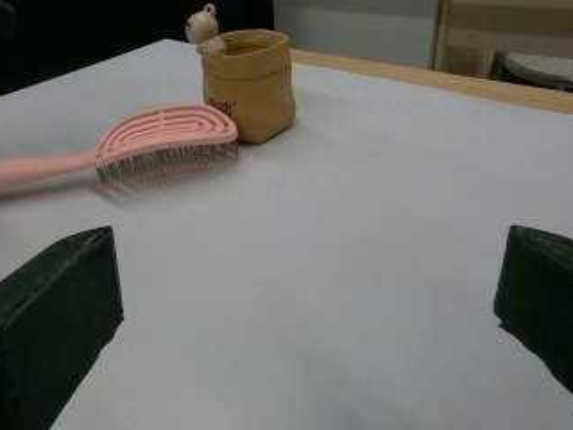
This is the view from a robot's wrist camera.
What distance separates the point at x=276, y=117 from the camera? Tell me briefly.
In this image, the depth of the point at x=276, y=117 is roughly 33.4 centimeters.
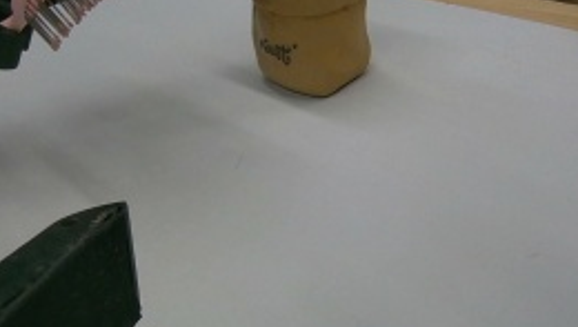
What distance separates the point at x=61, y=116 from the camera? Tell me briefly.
In this image, the depth of the point at x=61, y=116 is roughly 37.6 centimeters.
